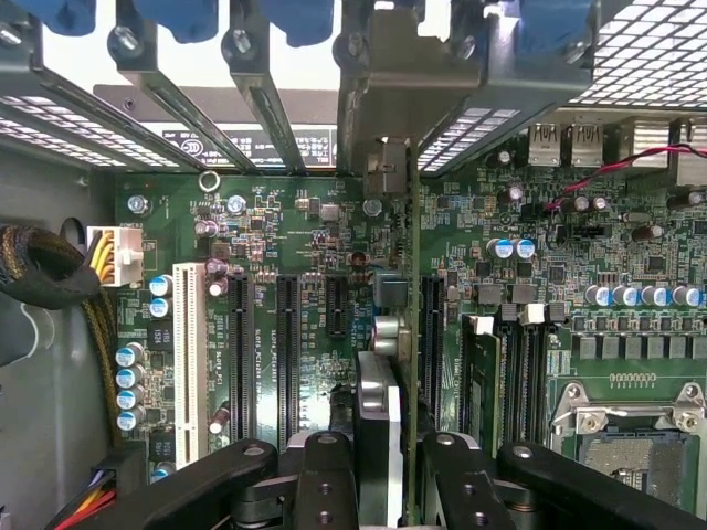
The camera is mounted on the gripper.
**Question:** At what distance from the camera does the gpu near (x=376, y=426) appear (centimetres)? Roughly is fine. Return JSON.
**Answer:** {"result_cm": 11}

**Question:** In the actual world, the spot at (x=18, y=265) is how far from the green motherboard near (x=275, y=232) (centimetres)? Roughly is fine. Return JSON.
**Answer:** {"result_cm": 9}

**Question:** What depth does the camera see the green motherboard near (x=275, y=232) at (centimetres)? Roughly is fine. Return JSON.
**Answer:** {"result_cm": 19}

